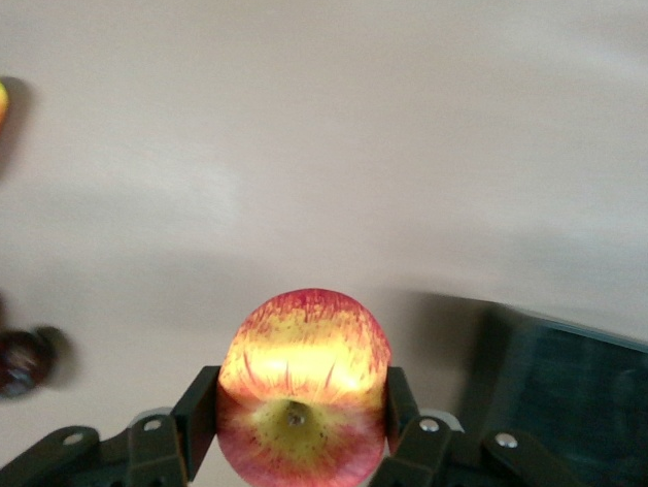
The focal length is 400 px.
Relative to the camera, the surface at x=635, y=434 sits at a depth of 321 millimetres.
Relative to the camera, the box near x=571, y=397 sits at a depth of 325 millimetres.
Relative to the camera, the small apple near x=303, y=392 sits at a depth of 131 millimetres.
Relative to the camera, the surface at x=336, y=177 sits at a depth of 335 millimetres.
Relative to the camera, the surface at x=181, y=339 sits at a depth of 357 millimetres.
Relative to the camera, the surface at x=409, y=266 sits at a depth of 333 millimetres.
The camera sees the surface at x=38, y=436 at a depth of 378 millimetres.
The surface at x=302, y=170 is at a depth of 338 millimetres.
